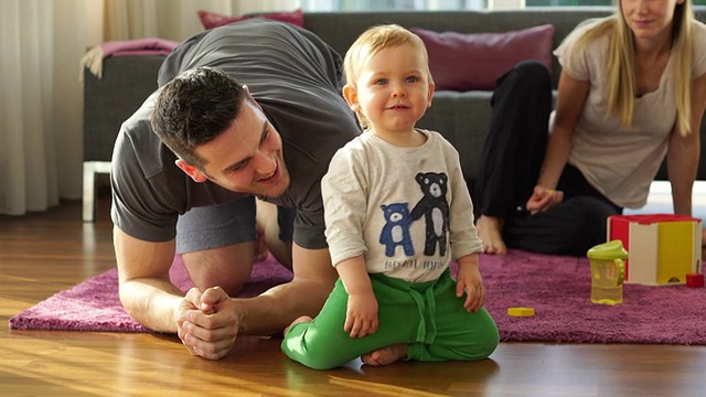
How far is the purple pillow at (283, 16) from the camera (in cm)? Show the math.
Opposite edges: (199, 19), (304, 18)
Physical size ≈ 38.9 cm
Size in pixels = √((304 − 199)² + (19 − 18)²) = 105 px
Focal length ≈ 1140 px
Depth = focal length × physical size ÷ size in pixels = 1140 × 38.9 ÷ 105 = 422.3 cm
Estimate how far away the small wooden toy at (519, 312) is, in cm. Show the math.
Opposite edges: (506, 312), (535, 312)
Physical size ≈ 5.5 cm
Size in pixels = 535 − 506 = 29 px
Depth = focal length × physical size ÷ size in pixels = 1140 × 5.5 ÷ 29 = 216.2 cm
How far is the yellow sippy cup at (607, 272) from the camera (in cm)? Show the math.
Opposite edges: (607, 241), (607, 305)
Physical size ≈ 12.9 cm
Size in pixels = 305 − 241 = 64 px
Depth = focal length × physical size ÷ size in pixels = 1140 × 12.9 ÷ 64 = 229.8 cm
